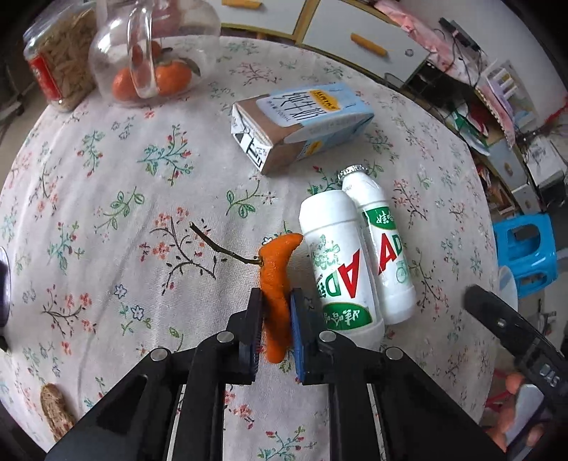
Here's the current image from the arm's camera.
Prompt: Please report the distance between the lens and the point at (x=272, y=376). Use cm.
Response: 12.5 centimeters

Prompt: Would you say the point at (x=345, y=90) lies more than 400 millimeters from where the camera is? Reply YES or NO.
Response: NO

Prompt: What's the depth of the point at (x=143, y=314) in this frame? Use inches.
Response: 4.6 inches

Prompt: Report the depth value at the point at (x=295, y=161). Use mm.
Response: 169 millimeters

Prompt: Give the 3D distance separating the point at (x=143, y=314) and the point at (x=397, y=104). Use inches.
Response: 16.2 inches

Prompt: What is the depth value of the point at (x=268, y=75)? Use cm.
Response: 20.3 centimeters

